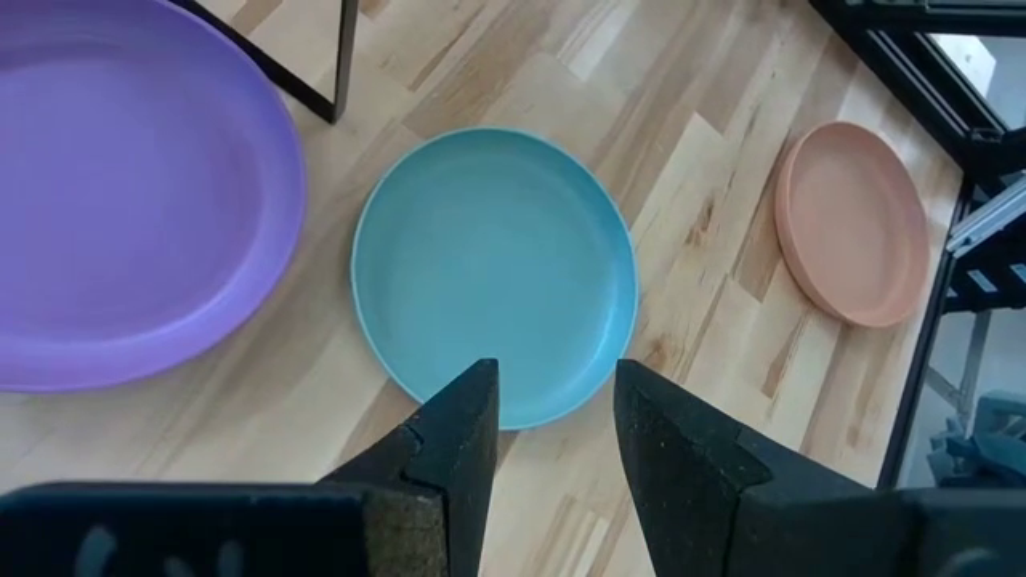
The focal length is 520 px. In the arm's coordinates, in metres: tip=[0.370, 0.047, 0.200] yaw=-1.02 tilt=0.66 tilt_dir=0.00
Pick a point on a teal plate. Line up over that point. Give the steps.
Teal plate: at (497, 273)
Going straight down, the gripper lands at: (398, 395)
Error right in the picture ≈ 0.059 m
Error up in the picture ≈ 0.077 m
Picture right, in the arm's axes = (cos(yaw), sin(yaw)) = (cos(-1.02), sin(-1.02)) = (0.523, -0.852)
Picture up, in the arm's axes = (-sin(yaw), cos(yaw)) = (0.852, 0.523)
Move = error right · picture right + error up · picture up = 0.059 · (0.523, -0.852) + 0.077 · (0.852, 0.523) = (0.096, -0.010) m
Goal = tip + move = (0.370, 0.047) + (0.096, -0.010) = (0.466, 0.037) m
Distance to move = √(0.096² + (-0.010)²) = 0.097 m
Lined up already (within 0.02 m)? 0.097 ≥ 0.02, so no
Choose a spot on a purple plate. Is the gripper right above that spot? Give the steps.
Purple plate: at (154, 177)
Going straight down, the gripper lands at: (398, 395)
Error right in the picture ≈ -0.132 m
Error up in the picture ≈ 0.110 m
Picture right, in the arm's axes = (cos(yaw), sin(yaw)) = (cos(-1.02), sin(-1.02)) = (0.523, -0.852)
Picture up, in the arm's axes = (-sin(yaw), cos(yaw)) = (0.852, 0.523)
Move = error right · picture right + error up · picture up = -0.132 · (0.523, -0.852) + 0.110 · (0.852, 0.523) = (0.025, 0.170) m
Goal = tip + move = (0.370, 0.047) + (0.025, 0.170) = (0.395, 0.217) m
Distance to move = √(0.025² + 0.170²) = 0.172 m
Lined up (within 0.02 m)? 0.172 ≥ 0.02, so no
